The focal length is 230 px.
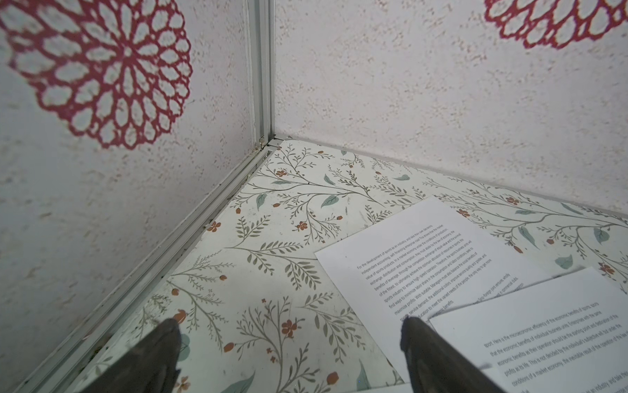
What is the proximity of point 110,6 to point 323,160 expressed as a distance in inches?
11.89

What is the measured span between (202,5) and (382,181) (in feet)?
1.085

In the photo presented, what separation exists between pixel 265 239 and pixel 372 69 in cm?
31.0

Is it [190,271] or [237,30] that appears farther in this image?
[237,30]

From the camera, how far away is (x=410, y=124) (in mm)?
423

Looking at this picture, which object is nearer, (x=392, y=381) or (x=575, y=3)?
(x=392, y=381)

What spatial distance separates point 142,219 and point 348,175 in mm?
290

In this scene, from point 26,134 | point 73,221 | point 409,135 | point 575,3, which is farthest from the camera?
point 409,135

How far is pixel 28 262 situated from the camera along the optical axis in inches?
6.97

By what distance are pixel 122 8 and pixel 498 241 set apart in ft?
1.521

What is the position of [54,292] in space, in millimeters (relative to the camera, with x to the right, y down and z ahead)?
(-241, 84, 199)

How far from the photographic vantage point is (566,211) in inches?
14.06

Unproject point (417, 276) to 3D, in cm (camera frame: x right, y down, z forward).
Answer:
(10.6, 7.8, 25.2)

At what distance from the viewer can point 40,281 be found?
18.7 cm

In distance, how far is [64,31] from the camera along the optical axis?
0.167 meters

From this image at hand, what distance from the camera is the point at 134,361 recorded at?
0.221ft

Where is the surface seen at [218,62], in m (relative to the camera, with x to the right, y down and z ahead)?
(-0.142, -0.185, 0.337)

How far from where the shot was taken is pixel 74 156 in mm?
193

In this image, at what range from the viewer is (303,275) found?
24.1 centimetres

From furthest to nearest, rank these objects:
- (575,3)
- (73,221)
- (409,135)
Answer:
(409,135) → (575,3) → (73,221)

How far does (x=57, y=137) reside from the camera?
17.8 centimetres

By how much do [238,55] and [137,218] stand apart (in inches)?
11.09

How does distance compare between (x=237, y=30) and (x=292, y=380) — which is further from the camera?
(x=237, y=30)
